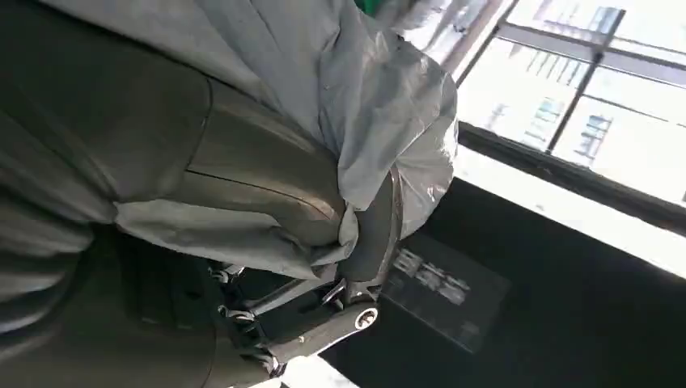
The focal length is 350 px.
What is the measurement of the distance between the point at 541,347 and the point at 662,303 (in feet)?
0.20

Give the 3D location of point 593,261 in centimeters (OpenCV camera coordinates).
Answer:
(13.1, 3.4, 18.2)

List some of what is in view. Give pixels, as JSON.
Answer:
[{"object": "windows", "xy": [582, 113]}]

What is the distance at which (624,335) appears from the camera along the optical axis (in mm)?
165

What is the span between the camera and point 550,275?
184 millimetres

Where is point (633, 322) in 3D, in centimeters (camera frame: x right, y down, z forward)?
(14.0, 6.1, 16.7)

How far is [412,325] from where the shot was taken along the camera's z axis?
0.617 feet

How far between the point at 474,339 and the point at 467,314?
13 millimetres

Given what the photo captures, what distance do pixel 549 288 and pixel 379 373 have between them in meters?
0.10

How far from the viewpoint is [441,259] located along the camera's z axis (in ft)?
0.65

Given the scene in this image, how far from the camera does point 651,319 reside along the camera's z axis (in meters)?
0.17

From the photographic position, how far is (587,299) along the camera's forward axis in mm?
175

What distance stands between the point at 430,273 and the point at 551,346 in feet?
0.22

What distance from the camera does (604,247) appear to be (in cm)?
18.4

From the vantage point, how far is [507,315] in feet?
0.59
